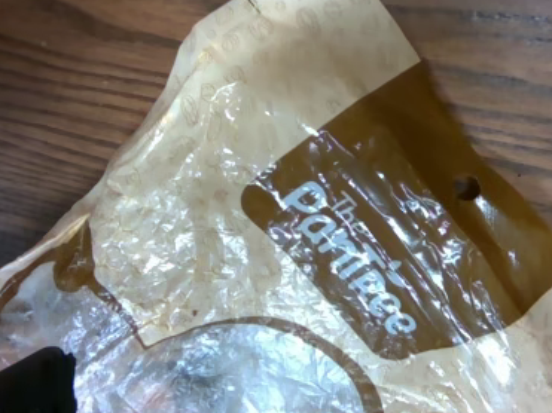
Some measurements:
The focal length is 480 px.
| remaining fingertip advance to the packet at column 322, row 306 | 0.042 m |
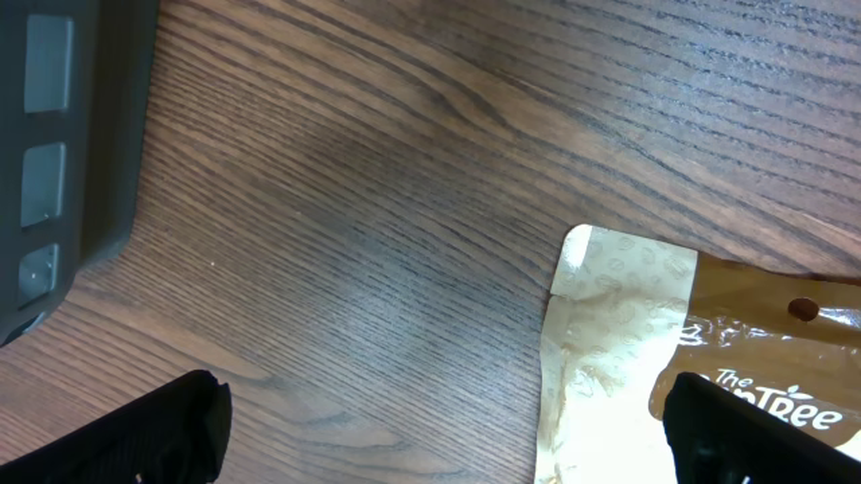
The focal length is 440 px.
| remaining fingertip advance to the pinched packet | 0.061 m |
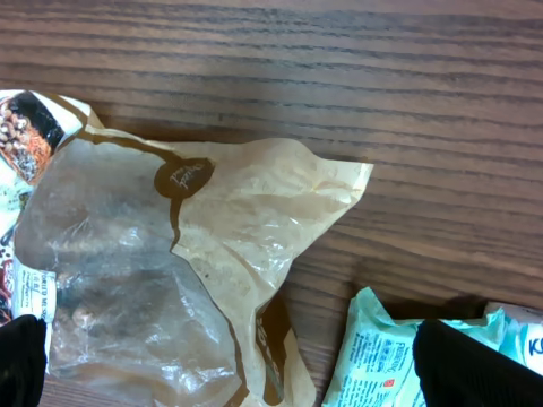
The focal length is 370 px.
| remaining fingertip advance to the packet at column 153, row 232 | 0.050 m |
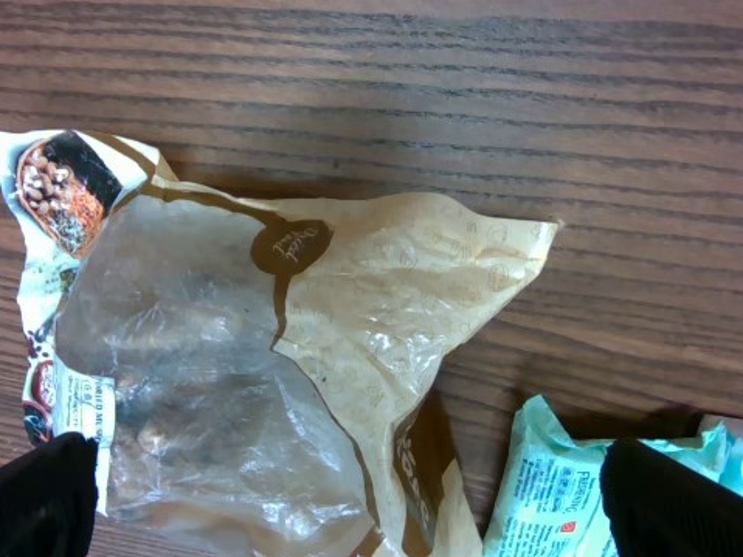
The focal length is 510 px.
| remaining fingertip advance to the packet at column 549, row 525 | 0.057 m |
